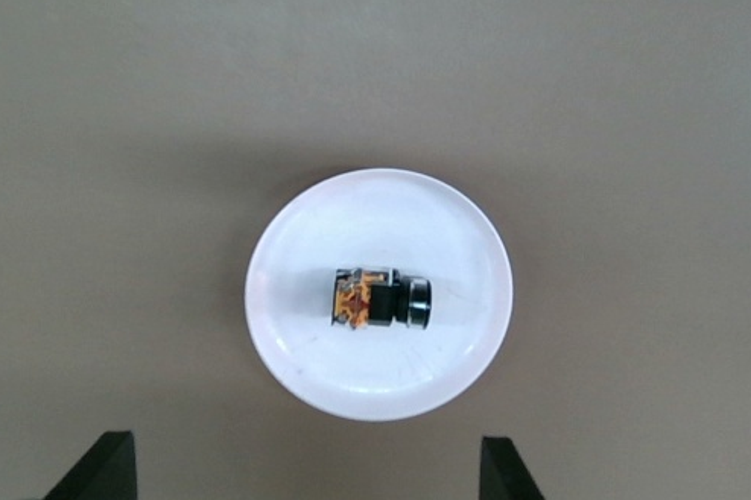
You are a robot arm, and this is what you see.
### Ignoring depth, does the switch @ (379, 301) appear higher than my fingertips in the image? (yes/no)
yes

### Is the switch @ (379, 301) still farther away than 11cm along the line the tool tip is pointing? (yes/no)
yes

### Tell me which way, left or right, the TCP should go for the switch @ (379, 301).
right

